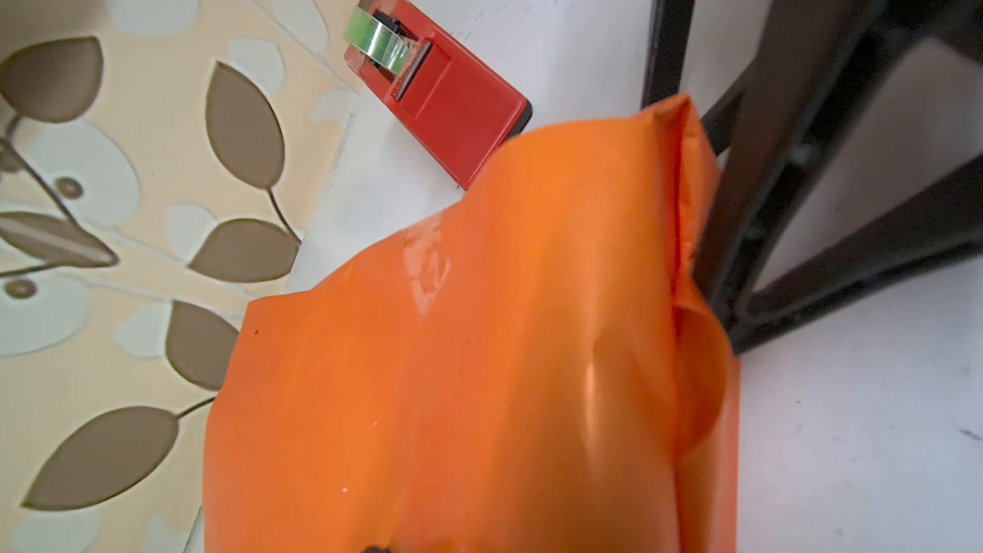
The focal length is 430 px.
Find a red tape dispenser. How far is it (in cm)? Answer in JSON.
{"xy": [448, 107], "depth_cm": 23.7}
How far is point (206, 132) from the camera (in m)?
0.44
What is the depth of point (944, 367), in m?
0.11
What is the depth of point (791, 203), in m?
0.07
